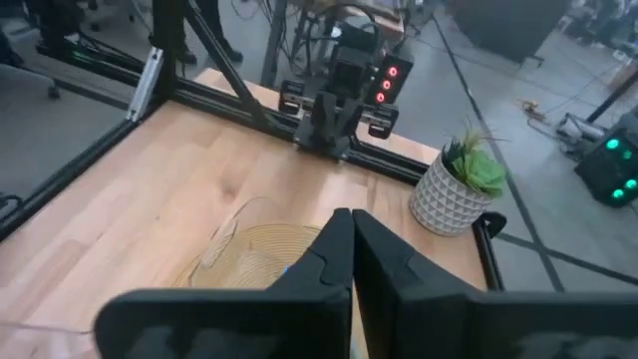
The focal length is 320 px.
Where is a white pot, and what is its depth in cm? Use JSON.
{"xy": [449, 204], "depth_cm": 59.2}
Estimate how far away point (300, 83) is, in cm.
51.1
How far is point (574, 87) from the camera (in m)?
4.466
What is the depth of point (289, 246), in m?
0.515
